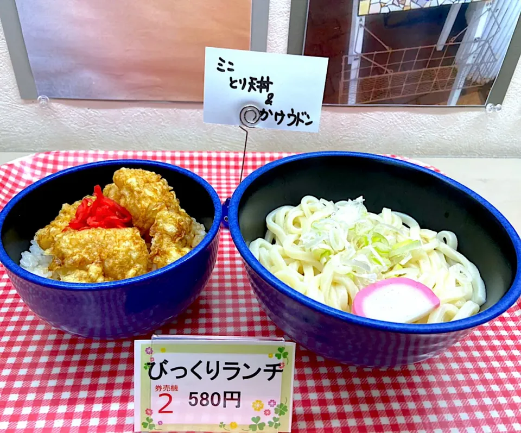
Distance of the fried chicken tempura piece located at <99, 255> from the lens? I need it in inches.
Approx. 17 inches.
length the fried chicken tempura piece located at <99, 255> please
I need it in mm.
Approx. 60 millimeters.
